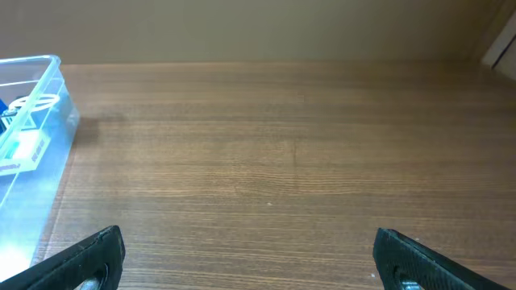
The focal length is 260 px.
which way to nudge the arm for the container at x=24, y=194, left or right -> left
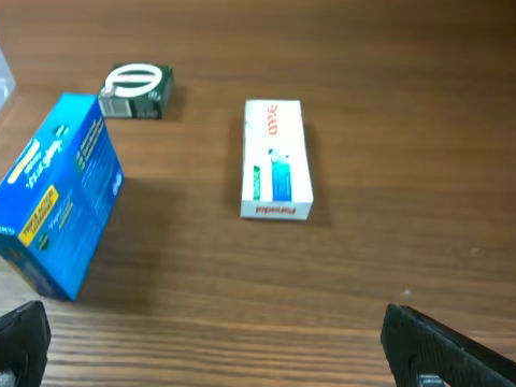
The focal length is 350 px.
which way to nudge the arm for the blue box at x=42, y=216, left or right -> left
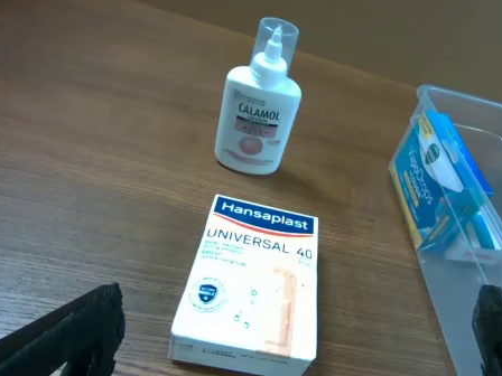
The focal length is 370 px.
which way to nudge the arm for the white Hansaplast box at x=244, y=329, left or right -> left
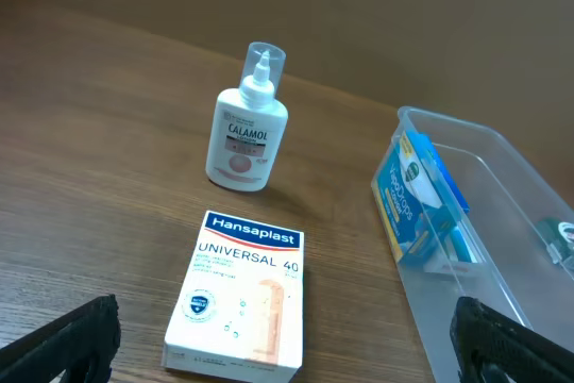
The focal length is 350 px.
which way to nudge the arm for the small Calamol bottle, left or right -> left
